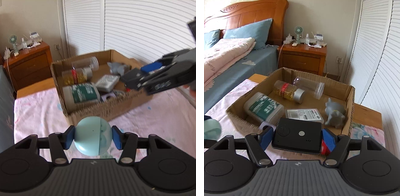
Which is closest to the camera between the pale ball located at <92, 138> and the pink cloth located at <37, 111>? pale ball
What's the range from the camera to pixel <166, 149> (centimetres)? 6.4
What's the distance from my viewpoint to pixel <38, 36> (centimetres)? 87.2
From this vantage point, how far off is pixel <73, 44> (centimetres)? 120.2
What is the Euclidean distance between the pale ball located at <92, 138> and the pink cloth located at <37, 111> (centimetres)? 23.5
